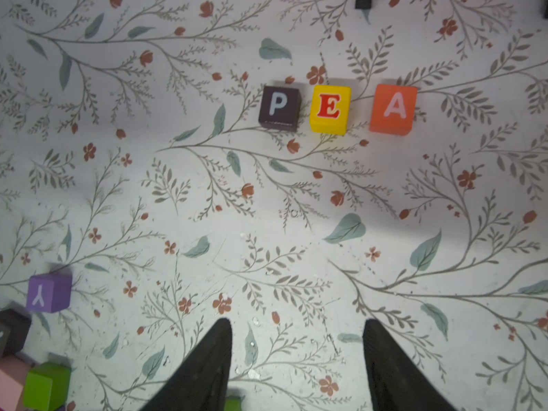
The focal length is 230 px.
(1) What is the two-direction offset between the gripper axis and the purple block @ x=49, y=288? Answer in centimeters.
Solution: 23.2 cm left, then 7.4 cm down.
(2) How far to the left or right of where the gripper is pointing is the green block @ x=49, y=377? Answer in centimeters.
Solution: 22.6 cm left.
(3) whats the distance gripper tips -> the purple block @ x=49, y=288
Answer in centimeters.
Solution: 26.1 cm.
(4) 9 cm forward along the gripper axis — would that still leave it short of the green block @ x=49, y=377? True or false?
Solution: False.
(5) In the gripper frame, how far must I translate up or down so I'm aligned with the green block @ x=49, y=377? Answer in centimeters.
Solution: 13.7 cm down.
